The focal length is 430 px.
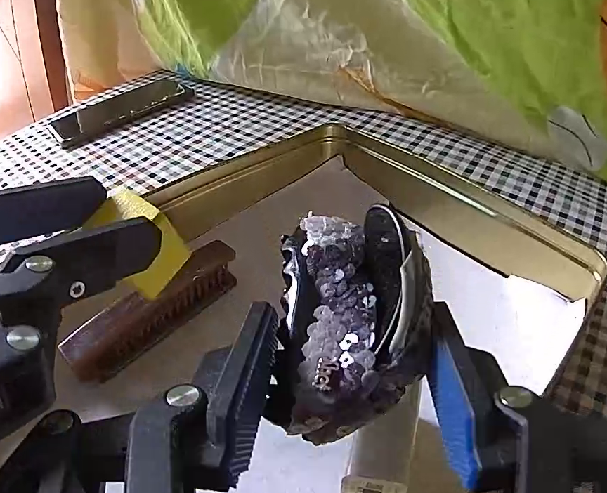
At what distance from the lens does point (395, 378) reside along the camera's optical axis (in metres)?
0.101

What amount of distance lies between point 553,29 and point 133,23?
0.499m

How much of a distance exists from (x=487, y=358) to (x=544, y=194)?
26.0 centimetres

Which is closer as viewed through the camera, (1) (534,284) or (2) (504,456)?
(2) (504,456)

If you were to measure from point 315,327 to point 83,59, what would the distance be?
1.977 ft

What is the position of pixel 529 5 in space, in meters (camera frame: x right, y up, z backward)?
(0.160, 0.171, -0.242)

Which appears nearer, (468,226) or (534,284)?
(534,284)

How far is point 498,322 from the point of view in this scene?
204mm

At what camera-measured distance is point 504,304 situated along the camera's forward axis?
21.3 cm

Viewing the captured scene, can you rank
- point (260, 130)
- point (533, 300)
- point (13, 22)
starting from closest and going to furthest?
point (533, 300)
point (260, 130)
point (13, 22)

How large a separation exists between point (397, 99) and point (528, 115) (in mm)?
123

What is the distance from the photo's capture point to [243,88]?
0.465m

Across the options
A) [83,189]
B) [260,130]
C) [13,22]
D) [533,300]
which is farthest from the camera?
[13,22]

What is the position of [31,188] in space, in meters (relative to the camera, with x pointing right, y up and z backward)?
(-0.093, 0.017, -0.125)

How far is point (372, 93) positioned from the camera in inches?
15.19

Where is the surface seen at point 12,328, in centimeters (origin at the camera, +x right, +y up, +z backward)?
(-6.1, -1.9, -7.5)

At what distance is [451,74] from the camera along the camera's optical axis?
330 millimetres

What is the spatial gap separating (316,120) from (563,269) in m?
0.273

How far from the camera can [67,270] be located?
0.104 meters

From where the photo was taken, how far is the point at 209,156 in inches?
13.59

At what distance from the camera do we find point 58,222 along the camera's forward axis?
13.6 cm

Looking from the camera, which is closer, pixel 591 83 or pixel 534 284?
pixel 534 284

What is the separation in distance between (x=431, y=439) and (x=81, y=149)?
14.60 inches
